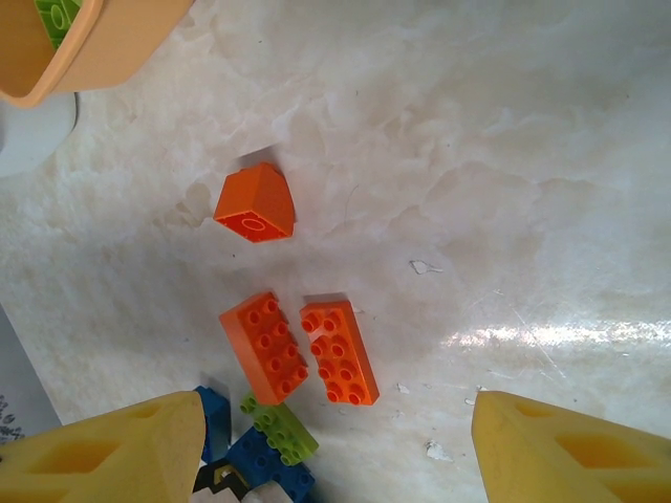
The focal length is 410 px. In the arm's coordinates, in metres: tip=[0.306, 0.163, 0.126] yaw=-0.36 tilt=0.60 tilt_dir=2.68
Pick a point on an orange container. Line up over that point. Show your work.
Orange container: pixel (112, 36)
Where the gripper would land: (482, 251)
Gap right in the image ≈ -0.173 m
Gap up in the image ≈ 0.092 m
Image right, in the arm's axes = (cos(yaw), sin(yaw)) = (cos(-0.36), sin(-0.36)) = (0.936, -0.352)
Image up, in the arm's axes = (-sin(yaw), cos(yaw)) = (0.352, 0.936)
Move = gap right × image right + gap up × image up = -0.173 × (0.936, -0.352) + 0.092 × (0.352, 0.936) = (-0.130, 0.147) m
Goal = tip + move = (0.306, 0.163) + (-0.130, 0.147) = (0.176, 0.310) m
Length of the move = √((-0.130)² + 0.147²) = 0.196 m
Lined up already (within 0.02 m)? 0.196 ≥ 0.02, so no
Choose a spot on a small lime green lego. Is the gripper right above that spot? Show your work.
Small lime green lego: pixel (287, 435)
Where the gripper would land: (482, 251)
Gap right in the image ≈ -0.112 m
Gap up in the image ≈ -0.161 m
Image right, in the arm's axes = (cos(yaw), sin(yaw)) = (cos(-0.36), sin(-0.36)) = (0.936, -0.352)
Image up, in the arm's axes = (-sin(yaw), cos(yaw)) = (0.352, 0.936)
Move = gap right × image right + gap up × image up = -0.112 × (0.936, -0.352) + (-0.161) × (0.352, 0.936) = (-0.162, -0.111) m
Goal = tip + move = (0.306, 0.163) + (-0.162, -0.111) = (0.144, 0.052) m
Length of the move = √((-0.162)² + (-0.111)²) = 0.196 m
Lined up (within 0.02 m)? 0.196 ≥ 0.02, so no
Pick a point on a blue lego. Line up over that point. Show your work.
Blue lego: pixel (215, 406)
Where the gripper would land: (482, 251)
Gap right in the image ≈ -0.187 m
Gap up in the image ≈ -0.171 m
Image right, in the arm's axes = (cos(yaw), sin(yaw)) = (cos(-0.36), sin(-0.36)) = (0.936, -0.352)
Image up, in the arm's axes = (-sin(yaw), cos(yaw)) = (0.352, 0.936)
Move = gap right × image right + gap up × image up = -0.187 × (0.936, -0.352) + (-0.171) × (0.352, 0.936) = (-0.235, -0.094) m
Goal = tip + move = (0.306, 0.163) + (-0.235, -0.094) = (0.071, 0.069) m
Length of the move = √((-0.235)² + (-0.094)²) = 0.253 m
Lined up already (within 0.02 m)? 0.253 ≥ 0.02, so no
